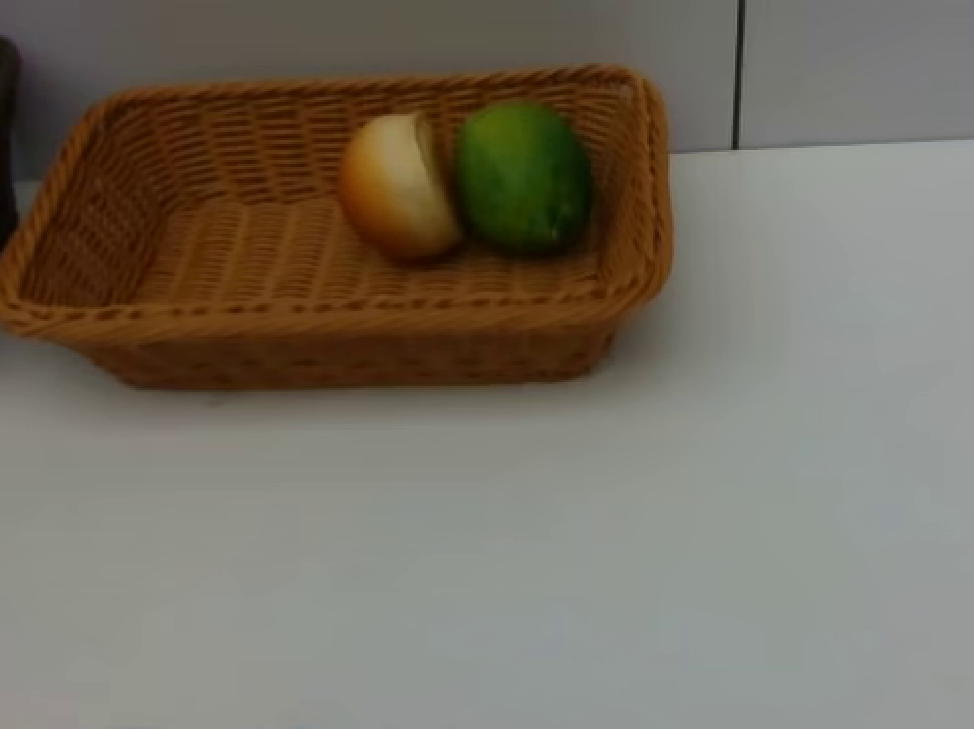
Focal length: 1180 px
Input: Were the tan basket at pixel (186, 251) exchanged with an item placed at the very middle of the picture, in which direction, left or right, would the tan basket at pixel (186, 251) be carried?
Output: right
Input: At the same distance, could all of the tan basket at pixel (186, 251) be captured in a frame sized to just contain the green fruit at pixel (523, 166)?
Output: no
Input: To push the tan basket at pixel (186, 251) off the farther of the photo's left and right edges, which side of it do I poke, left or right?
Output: left
